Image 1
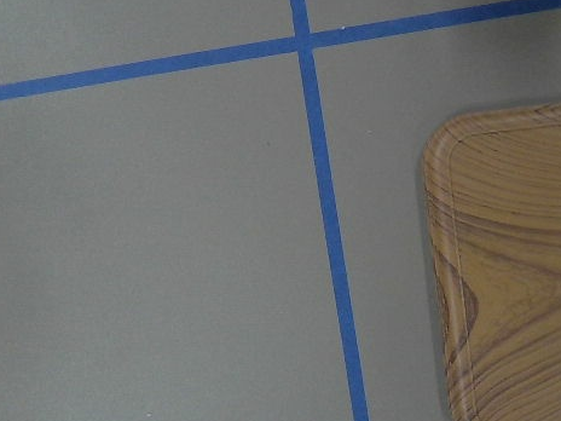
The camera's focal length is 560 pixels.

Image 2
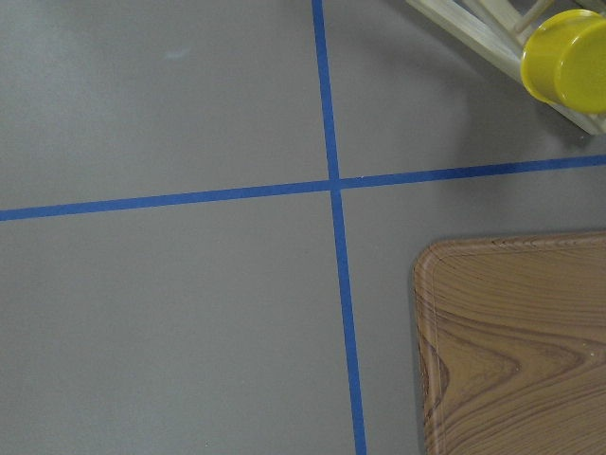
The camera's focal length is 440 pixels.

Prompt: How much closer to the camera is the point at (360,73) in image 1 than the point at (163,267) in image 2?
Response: 5.6 centimeters.

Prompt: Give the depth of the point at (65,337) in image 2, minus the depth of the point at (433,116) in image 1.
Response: 5.7 centimeters.

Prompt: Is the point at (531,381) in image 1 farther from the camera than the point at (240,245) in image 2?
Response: No.

